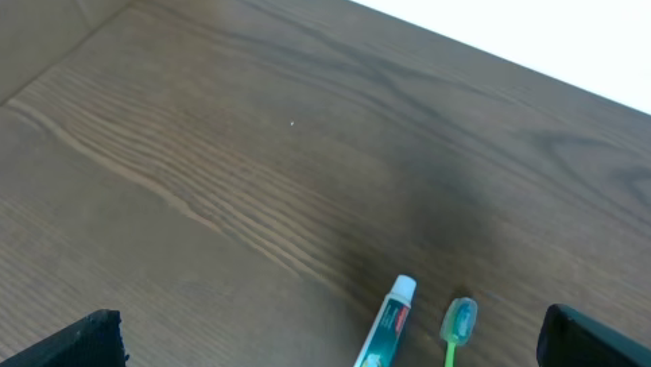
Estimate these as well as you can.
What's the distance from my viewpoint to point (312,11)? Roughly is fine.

22 in

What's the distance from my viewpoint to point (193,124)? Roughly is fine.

18 in

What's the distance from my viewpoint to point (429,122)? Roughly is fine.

18 in

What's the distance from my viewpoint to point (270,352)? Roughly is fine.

14 in

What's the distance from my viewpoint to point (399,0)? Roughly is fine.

21 in

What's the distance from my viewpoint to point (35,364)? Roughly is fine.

3 in

